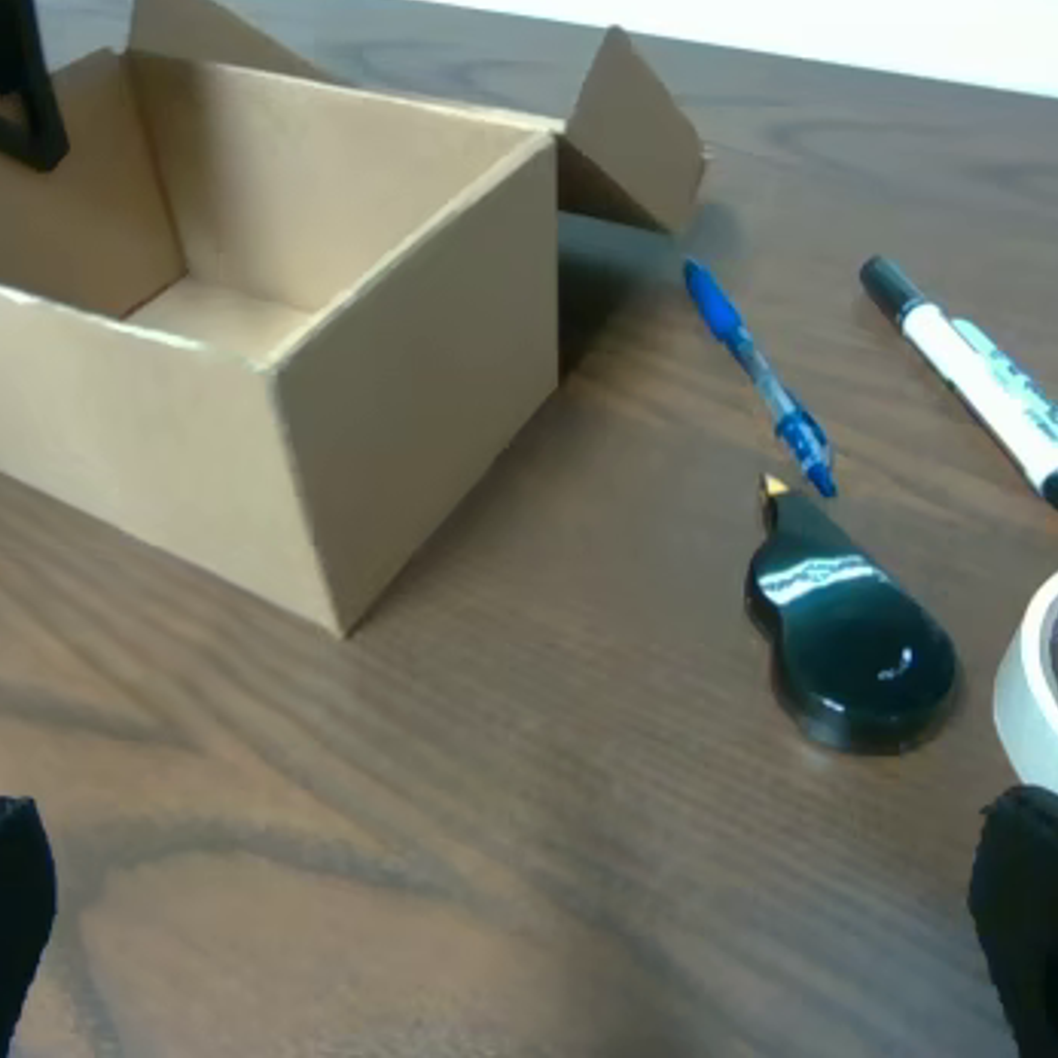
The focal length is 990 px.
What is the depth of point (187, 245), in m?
0.430
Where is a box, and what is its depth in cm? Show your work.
Location: (303, 266)
Endpoints: (71, 64), (516, 430)
Size in pixels = √((516 − 71)² + (430 − 64)²) = 576 px
True size ≈ 21.6 cm
Distance from the camera = focal length × true size / size in pixels = 990 × 21.6 / 576 = 37.1 cm
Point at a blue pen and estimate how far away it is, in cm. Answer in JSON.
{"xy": [797, 431], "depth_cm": 33.2}
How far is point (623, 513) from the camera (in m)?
0.322
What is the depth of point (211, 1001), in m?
0.220
